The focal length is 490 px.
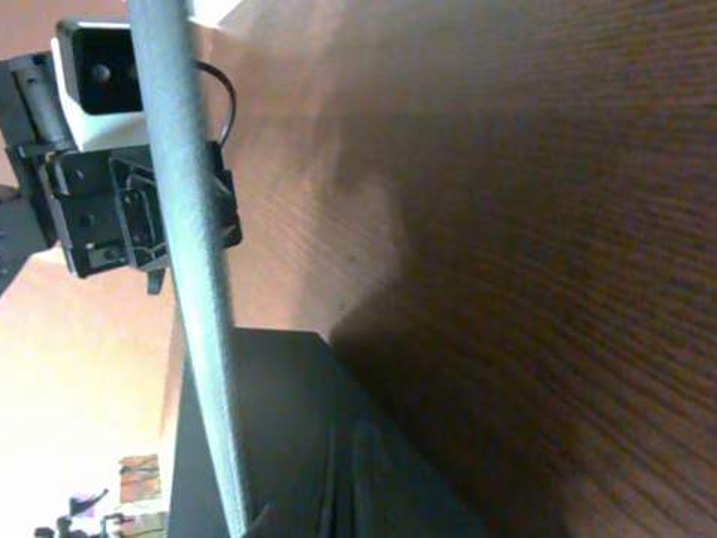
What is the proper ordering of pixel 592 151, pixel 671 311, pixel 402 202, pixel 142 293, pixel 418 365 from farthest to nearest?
pixel 142 293 → pixel 402 202 → pixel 418 365 → pixel 592 151 → pixel 671 311

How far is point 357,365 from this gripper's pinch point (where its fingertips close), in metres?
0.16

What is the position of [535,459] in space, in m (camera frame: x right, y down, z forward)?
(0.055, 0.059, 0.151)

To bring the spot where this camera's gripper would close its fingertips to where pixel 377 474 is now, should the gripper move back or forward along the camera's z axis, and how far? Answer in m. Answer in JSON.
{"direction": "back", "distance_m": 0.023}

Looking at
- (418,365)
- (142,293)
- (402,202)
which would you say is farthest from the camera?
(142,293)

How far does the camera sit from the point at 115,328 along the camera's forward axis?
0.88 m

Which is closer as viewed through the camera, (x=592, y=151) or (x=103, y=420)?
(x=592, y=151)

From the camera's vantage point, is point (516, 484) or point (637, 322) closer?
point (637, 322)

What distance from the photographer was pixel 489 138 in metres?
0.18

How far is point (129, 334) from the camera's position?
0.89 meters

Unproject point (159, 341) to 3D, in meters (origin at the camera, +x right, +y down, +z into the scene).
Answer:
(-0.381, 0.138, 0.911)

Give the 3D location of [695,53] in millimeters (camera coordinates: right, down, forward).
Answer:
(82, -53, 120)

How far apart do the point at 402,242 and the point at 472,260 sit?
0.165 ft

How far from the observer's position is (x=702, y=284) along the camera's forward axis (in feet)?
0.37

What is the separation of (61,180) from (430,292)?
0.19 meters

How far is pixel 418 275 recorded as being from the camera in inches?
8.41

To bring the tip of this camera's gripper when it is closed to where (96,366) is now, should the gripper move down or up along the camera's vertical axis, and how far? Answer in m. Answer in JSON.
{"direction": "down", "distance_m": 0.149}

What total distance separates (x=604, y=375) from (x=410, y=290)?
0.320 feet

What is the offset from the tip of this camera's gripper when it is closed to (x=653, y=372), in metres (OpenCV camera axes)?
(0.077, -0.009, 0.027)

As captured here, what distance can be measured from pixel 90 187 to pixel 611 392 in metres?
0.25

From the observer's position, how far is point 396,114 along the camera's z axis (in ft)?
0.79

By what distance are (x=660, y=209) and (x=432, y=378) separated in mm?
107

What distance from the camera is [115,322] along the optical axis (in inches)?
34.39

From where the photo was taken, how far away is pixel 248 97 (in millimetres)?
511

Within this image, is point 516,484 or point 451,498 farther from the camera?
point 451,498

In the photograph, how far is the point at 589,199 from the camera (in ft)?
0.47

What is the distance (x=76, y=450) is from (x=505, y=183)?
1058 mm
